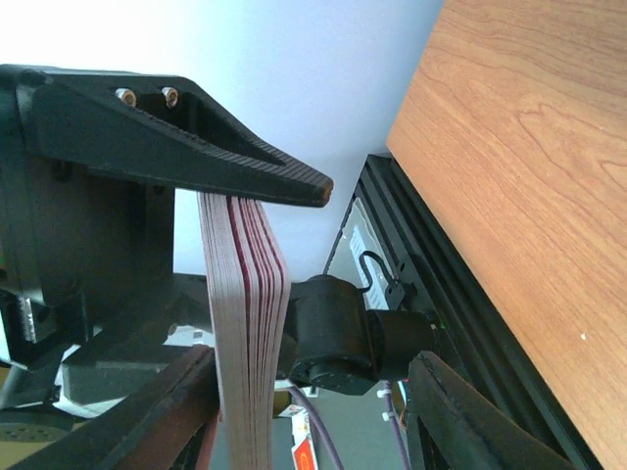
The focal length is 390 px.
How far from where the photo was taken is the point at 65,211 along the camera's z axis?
0.381 feet

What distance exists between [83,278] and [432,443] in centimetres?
11.9

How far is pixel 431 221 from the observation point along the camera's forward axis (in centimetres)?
41.0

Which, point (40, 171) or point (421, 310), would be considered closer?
point (40, 171)

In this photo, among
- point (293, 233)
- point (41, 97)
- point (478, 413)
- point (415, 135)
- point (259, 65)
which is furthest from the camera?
point (293, 233)

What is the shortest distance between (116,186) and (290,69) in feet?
1.294

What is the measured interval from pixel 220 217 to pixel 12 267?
7.2 cm

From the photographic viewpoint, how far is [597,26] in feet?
0.775

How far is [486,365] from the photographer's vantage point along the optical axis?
298 millimetres

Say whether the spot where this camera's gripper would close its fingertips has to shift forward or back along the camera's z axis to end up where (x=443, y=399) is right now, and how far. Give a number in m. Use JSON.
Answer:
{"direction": "back", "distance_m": 0.027}

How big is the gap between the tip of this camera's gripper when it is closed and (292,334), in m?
0.211

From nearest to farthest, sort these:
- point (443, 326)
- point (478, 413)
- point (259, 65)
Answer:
point (478, 413) < point (443, 326) < point (259, 65)

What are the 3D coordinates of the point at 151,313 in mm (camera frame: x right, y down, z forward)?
(-65, 32, 153)

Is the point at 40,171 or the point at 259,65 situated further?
the point at 259,65

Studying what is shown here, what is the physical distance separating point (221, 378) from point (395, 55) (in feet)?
1.622

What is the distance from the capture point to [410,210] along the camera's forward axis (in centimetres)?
45.2

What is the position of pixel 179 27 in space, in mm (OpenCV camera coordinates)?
(-153, -236, 434)

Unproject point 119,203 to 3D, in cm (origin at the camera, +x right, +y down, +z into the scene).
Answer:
(-7.1, -1.1, 13.9)

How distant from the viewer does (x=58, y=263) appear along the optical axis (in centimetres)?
11.9

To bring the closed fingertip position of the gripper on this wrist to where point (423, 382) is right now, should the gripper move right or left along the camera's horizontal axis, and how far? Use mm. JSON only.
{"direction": "right", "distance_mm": 22}

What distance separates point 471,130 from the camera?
0.341 meters

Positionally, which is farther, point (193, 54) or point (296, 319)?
point (193, 54)

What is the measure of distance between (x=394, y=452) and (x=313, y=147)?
39.5 cm

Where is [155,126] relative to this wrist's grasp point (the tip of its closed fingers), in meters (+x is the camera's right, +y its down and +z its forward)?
(-0.042, -0.062, 0.003)

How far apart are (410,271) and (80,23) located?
450 millimetres

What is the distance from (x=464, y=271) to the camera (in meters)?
0.351

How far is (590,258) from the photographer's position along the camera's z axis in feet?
0.730
